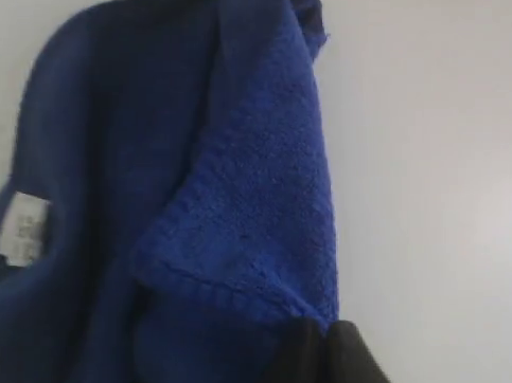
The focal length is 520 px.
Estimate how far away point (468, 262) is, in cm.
28.9
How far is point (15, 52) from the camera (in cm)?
24.4
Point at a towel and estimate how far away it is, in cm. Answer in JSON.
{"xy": [125, 157], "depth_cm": 23.6}
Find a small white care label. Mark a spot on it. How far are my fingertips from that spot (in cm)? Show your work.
Where the fingertips would meet: at (319, 361), depth ≈ 12.0 cm
Small white care label: at (19, 239), depth ≈ 22.5 cm
Ahead = object depth − fingertip depth = 22.5 − 12.0 = 10.5 cm
Right of the fingertips ≈ -12.8 cm
Down from the fingertips ≈ -2.5 cm
Distance = √(ahead² + right² + down²) = √(10.5² + (-12.8)² + (-2.5)²) = 16.7 cm
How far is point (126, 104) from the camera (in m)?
0.245
